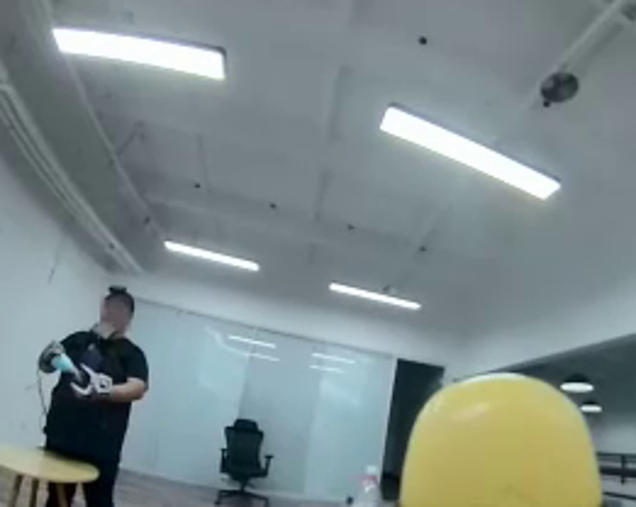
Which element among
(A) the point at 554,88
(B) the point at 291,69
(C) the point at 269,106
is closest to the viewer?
(A) the point at 554,88

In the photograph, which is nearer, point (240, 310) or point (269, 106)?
point (269, 106)

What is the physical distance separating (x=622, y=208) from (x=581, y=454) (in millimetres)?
3767

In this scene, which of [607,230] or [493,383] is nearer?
[493,383]

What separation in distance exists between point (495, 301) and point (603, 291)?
2.152m

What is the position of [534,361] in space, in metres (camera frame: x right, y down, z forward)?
(2.411, 1.219, 3.560)

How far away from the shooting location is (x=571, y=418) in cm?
6.9

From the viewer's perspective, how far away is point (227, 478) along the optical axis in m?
4.801

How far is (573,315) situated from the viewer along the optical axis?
3.014m

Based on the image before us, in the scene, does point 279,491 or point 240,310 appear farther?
point 240,310

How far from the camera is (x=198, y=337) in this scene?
5667mm

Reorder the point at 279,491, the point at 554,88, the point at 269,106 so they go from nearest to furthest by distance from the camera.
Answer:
the point at 554,88
the point at 269,106
the point at 279,491

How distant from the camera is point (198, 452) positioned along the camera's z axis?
4.971 meters

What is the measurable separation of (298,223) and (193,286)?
6.390 feet

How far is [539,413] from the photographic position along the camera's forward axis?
0.069m

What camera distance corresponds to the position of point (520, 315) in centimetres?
407.4

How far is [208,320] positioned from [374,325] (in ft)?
8.267

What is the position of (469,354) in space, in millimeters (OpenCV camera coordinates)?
(2303, 1583, 5326)

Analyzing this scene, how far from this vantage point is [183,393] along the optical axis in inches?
208.79

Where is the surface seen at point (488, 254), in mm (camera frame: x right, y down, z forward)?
(2301, -45, 4756)

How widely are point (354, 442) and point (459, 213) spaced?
3.650m

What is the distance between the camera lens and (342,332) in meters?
5.851

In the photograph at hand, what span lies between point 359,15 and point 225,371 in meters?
4.703
